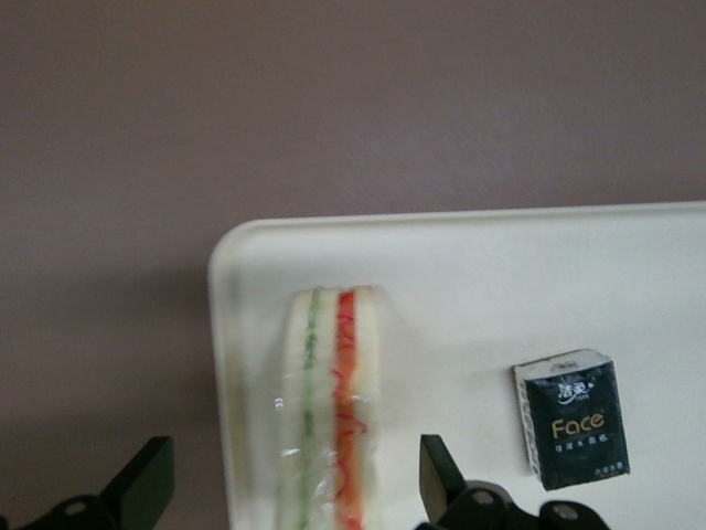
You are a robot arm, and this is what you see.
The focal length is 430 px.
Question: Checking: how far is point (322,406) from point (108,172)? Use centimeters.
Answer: 19.3

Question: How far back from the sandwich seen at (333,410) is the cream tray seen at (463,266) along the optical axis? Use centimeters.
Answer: 5.9

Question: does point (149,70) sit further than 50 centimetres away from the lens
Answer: No.

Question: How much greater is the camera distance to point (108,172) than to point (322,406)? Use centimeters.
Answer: 4.7

